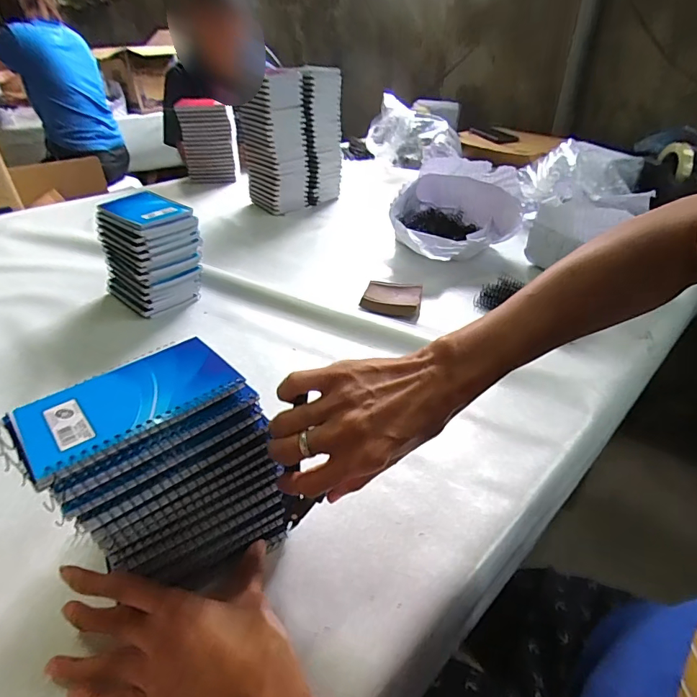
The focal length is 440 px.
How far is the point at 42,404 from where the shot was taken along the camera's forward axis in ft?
0.979

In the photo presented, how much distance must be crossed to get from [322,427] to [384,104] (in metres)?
1.388

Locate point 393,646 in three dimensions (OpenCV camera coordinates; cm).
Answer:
(3.1, 20.4, 29.9)

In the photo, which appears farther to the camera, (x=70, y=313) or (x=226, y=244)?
(x=226, y=244)

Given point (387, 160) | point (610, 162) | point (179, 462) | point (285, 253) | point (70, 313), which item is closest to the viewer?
point (179, 462)

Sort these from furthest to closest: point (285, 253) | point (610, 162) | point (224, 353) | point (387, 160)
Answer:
point (387, 160), point (610, 162), point (285, 253), point (224, 353)

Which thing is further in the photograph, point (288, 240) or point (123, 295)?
point (288, 240)

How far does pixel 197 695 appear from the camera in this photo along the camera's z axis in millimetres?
247

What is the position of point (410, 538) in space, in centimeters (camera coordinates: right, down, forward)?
(5.2, 15.9, 36.7)

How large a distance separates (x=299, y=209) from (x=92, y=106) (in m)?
1.580

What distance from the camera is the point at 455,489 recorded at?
0.405 metres

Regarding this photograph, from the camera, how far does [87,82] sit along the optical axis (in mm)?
1972

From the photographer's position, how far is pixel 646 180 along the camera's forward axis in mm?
1051

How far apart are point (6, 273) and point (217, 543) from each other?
767mm

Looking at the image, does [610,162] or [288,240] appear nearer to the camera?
[288,240]

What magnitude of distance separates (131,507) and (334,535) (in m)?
0.172

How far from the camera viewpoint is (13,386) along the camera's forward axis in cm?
54.2

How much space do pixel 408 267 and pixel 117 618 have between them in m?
0.671

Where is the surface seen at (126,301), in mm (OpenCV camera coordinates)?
(-362, -77, 714)

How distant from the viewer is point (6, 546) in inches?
14.42

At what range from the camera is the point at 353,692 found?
281 mm

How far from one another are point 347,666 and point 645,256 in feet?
1.140

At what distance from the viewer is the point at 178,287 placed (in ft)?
2.267
